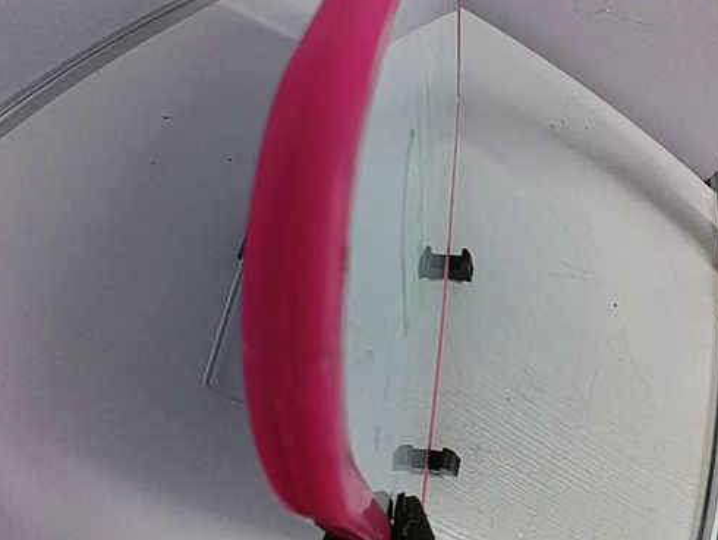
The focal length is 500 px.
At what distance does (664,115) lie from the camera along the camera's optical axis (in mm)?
633

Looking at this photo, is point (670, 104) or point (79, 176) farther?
point (670, 104)

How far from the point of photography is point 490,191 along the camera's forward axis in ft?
1.522

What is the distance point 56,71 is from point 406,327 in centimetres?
40.9

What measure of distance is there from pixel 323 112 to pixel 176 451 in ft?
0.912

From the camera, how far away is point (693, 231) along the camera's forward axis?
55.1cm

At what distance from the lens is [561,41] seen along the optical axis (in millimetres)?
642

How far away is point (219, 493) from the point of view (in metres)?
0.271

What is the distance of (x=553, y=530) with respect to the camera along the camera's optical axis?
0.310m

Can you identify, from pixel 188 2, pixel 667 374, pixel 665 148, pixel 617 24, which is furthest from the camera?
pixel 665 148

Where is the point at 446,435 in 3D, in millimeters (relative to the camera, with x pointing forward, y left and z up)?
(330, -60, -114)

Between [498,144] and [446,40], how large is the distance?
0.609ft

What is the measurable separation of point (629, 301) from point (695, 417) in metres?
0.138

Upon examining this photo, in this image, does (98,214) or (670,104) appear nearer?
(98,214)

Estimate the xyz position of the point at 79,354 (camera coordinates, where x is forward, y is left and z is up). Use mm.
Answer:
(286, 181, -55)

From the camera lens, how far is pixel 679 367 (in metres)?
0.424

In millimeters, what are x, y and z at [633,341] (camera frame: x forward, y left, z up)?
(422, -261, -69)

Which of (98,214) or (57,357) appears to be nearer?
(57,357)

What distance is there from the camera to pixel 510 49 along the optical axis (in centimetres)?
63.3

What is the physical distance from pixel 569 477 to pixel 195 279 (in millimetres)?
312

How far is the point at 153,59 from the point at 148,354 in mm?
300

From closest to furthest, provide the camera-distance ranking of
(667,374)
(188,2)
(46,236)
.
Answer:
(46,236), (667,374), (188,2)

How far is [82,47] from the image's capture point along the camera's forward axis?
427mm
